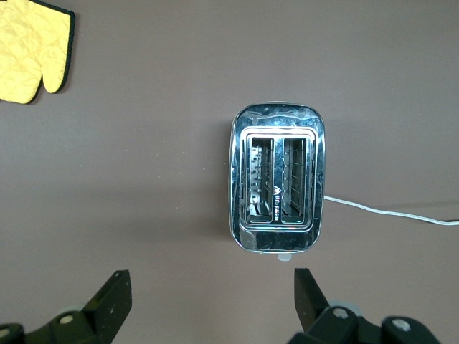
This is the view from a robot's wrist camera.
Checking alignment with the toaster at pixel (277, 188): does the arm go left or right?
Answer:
right
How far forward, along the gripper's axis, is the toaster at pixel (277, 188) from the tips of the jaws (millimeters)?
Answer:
approximately 289 mm
